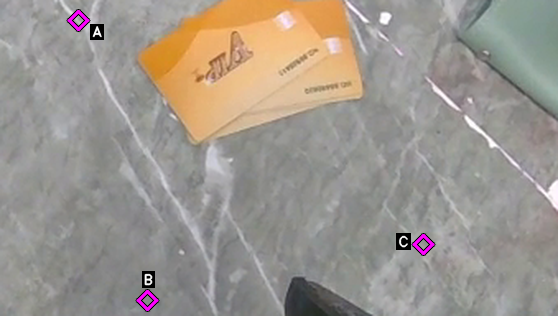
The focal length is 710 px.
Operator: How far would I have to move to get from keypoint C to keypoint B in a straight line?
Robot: approximately 14.2 centimetres
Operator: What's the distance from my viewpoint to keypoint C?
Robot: approximately 37.8 centimetres
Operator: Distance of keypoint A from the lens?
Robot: approximately 35.3 centimetres
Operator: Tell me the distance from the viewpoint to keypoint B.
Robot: approximately 33.1 centimetres
